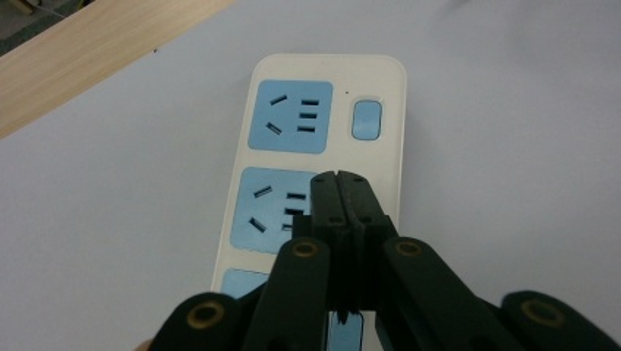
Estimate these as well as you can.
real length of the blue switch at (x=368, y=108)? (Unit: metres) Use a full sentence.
The physical length of the blue switch at (x=368, y=108) comes to roughly 0.018 metres.

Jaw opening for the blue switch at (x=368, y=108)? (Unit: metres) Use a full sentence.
The span of the blue switch at (x=368, y=108) from edge to edge is 0.011 metres.

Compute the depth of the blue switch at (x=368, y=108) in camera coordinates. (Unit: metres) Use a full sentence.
The blue switch at (x=368, y=108) sits 0.136 metres from the camera.

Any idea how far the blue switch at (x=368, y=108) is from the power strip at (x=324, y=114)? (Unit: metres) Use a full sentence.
distance from the blue switch at (x=368, y=108) to the power strip at (x=324, y=114) is roughly 0.019 metres

